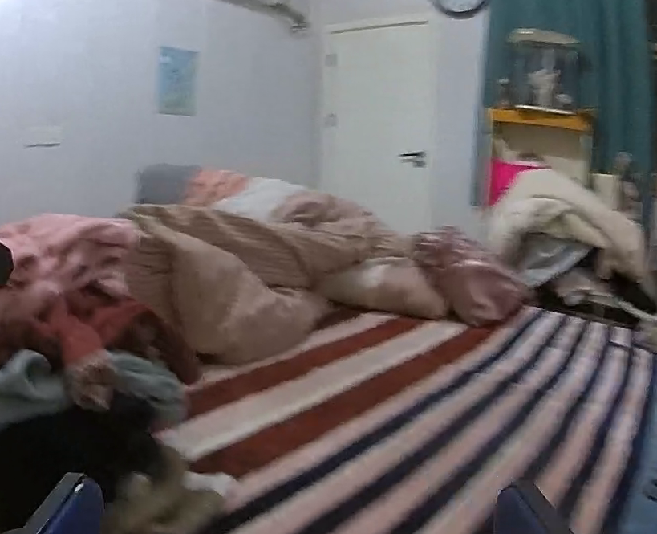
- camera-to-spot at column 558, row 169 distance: 2.68m.
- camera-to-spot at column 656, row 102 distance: 2.44m.
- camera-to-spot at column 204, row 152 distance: 2.95m.
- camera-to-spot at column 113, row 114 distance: 2.40m.
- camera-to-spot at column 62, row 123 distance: 2.16m.
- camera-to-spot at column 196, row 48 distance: 2.78m.
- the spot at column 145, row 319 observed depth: 0.44m.
